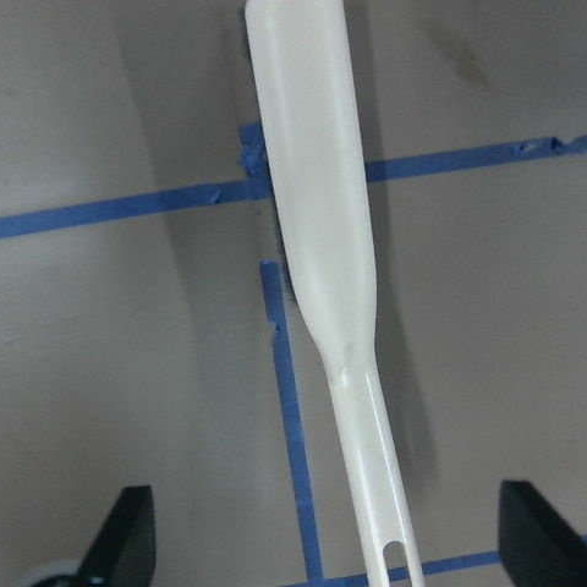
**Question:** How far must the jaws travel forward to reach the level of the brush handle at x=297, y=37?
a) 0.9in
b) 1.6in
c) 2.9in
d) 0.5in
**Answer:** c

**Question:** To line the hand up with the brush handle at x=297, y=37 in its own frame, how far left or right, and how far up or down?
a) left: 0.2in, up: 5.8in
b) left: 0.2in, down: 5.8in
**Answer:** a

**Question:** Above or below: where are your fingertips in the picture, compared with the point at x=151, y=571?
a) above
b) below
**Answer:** a

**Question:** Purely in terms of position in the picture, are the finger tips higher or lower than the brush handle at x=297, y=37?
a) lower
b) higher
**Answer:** a

